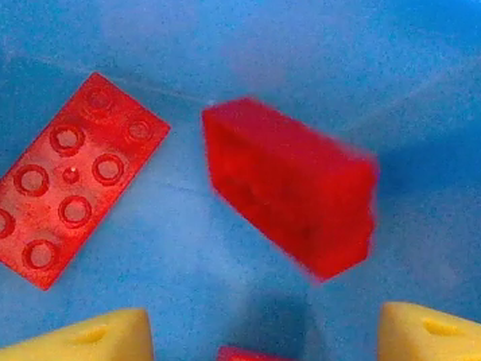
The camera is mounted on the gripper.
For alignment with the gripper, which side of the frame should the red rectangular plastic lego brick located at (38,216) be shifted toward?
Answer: right
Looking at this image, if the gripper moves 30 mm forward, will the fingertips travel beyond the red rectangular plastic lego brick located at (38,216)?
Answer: nope
